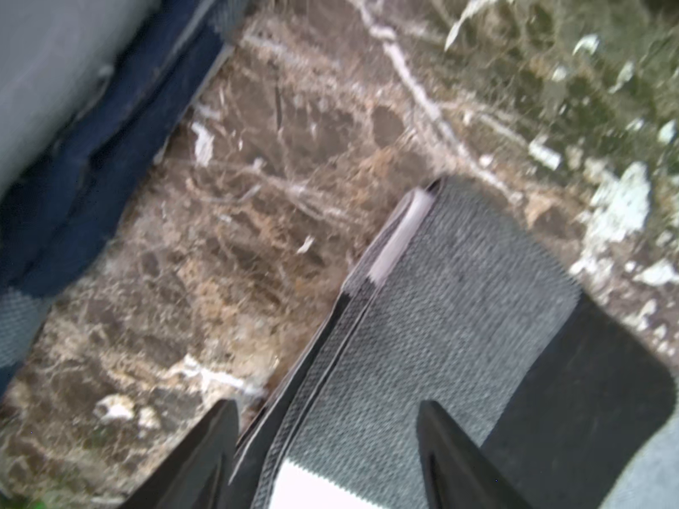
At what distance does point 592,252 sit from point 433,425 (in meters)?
0.129

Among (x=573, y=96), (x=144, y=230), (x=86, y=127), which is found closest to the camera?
(x=86, y=127)

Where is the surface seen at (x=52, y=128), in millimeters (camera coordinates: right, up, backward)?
(-90, 37, -85)

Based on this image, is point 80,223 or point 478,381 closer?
point 80,223

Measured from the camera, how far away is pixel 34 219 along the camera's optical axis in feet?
0.307

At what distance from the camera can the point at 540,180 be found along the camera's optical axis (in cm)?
14.3

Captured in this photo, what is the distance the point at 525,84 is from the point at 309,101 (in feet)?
0.334

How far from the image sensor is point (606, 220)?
152 mm

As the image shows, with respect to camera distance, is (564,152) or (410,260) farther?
(564,152)

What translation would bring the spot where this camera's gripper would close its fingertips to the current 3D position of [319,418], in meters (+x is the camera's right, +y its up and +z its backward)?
(-0.005, -0.016, -0.027)

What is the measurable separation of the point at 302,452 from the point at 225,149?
0.127m

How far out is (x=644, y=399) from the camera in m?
0.146

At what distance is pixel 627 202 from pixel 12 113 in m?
0.254

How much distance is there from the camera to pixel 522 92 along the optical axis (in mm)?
137

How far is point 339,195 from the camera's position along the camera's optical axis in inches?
5.07

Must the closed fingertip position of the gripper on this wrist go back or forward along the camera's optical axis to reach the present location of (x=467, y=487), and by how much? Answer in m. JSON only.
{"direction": "back", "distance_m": 0.026}

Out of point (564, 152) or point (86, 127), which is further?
point (564, 152)

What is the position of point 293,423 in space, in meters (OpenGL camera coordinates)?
(-0.020, -0.068, -0.122)

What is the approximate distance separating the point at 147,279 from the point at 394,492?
0.142 m

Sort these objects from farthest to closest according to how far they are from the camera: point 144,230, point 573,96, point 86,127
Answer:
point 573,96 > point 144,230 > point 86,127

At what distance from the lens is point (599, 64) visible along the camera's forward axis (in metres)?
0.141

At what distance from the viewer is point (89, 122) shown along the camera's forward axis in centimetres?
9.1

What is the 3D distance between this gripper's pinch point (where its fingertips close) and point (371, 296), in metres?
0.045

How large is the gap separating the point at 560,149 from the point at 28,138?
212mm

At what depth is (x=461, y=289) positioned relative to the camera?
124 millimetres

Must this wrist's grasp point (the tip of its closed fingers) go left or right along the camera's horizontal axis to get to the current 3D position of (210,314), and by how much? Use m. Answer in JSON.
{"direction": "left", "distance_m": 0.054}

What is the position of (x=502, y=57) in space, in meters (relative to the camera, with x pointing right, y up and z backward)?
(0.074, 0.085, -0.133)
